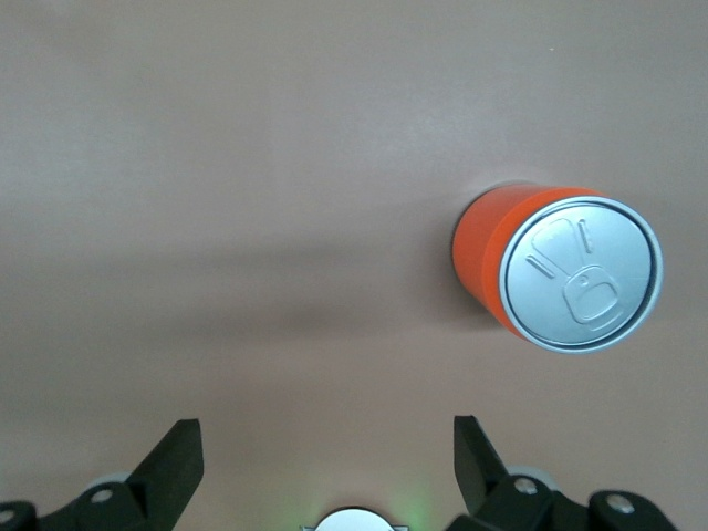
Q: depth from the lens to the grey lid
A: I'd estimate 431 millimeters.
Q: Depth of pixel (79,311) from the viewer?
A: It's roughly 674 millimeters from the lens.
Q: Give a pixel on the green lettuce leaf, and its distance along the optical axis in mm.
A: There isn't a green lettuce leaf in this view.
